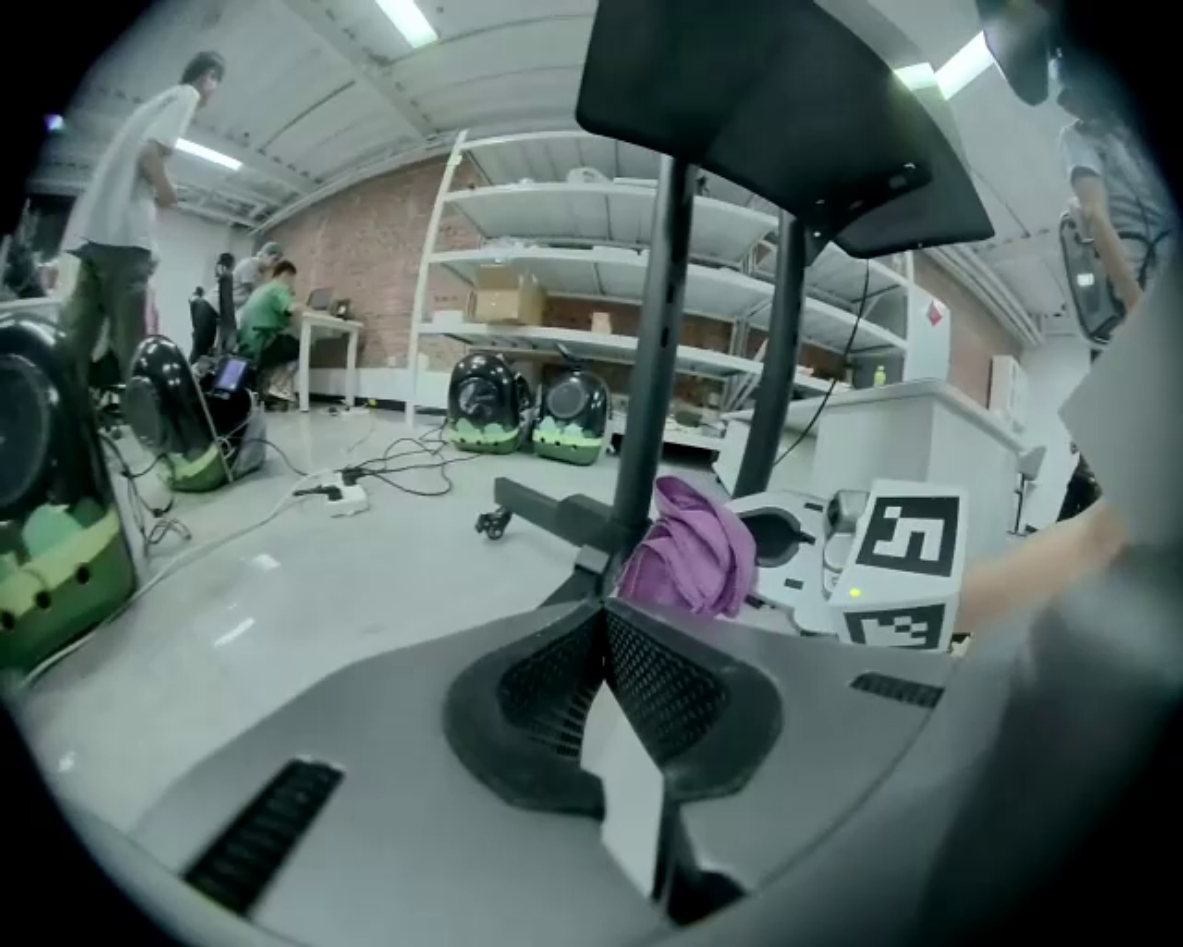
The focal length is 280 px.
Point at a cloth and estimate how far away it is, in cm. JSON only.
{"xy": [688, 546], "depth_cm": 18.4}
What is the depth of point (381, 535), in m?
0.456
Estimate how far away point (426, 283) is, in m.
1.311
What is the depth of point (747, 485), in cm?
39.7
